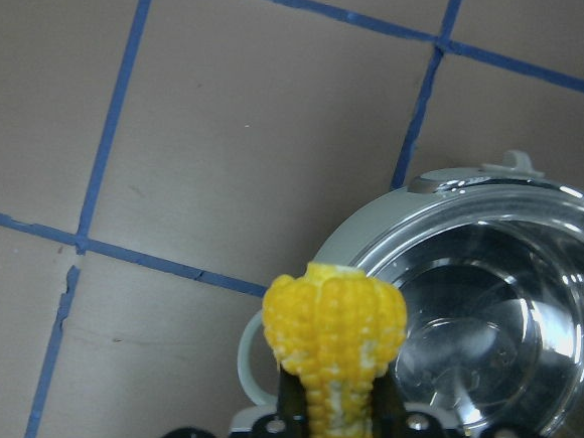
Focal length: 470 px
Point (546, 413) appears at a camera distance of 33.2cm.
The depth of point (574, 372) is 32.1cm.
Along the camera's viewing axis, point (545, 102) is 38.0cm out.
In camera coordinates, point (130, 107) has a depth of 38.4cm.
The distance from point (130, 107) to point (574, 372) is 39.0cm.
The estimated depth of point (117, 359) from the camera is 40.0cm.
